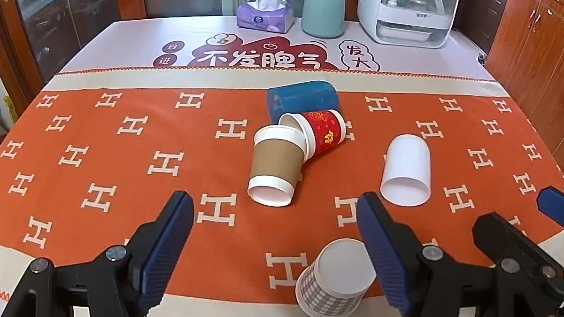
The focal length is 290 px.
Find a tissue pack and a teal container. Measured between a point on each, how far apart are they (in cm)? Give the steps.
Tissue pack: at (269, 12), depth ≈ 72.2 cm
Teal container: at (324, 10), depth ≈ 68.2 cm
Offset across the image ≈ 13.8 cm
Depth offset = 72.2 - 68.2 = 4.0 cm
Total distance = √(offset across the image² + depth offset²) = √(13.8² + 4.0²) = 14.4 cm
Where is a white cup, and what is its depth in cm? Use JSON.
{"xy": [405, 184], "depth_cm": 33.6}
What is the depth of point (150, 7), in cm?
83.2
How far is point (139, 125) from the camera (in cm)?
45.6
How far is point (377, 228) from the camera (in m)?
0.095
